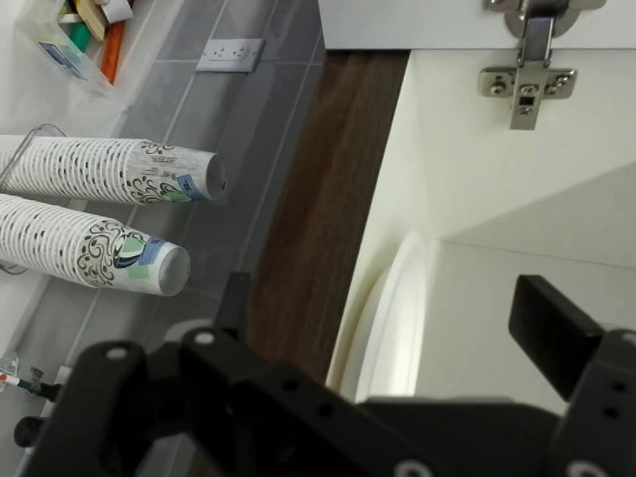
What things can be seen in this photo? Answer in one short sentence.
There are two stacks of paper cups, a power socket, a clear container of pens, white plates, and an open cabinet with a metal hinge.
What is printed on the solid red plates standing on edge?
The plates are white, not red, and no print is visible.
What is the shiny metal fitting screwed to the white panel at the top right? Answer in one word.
Hinge
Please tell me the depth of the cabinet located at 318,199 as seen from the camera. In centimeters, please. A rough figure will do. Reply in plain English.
About 28 cm.
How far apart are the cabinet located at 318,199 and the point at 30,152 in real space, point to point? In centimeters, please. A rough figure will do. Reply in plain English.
My estimate is 57 cm.
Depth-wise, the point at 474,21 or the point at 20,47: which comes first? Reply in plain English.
The point at 474,21 is closer.
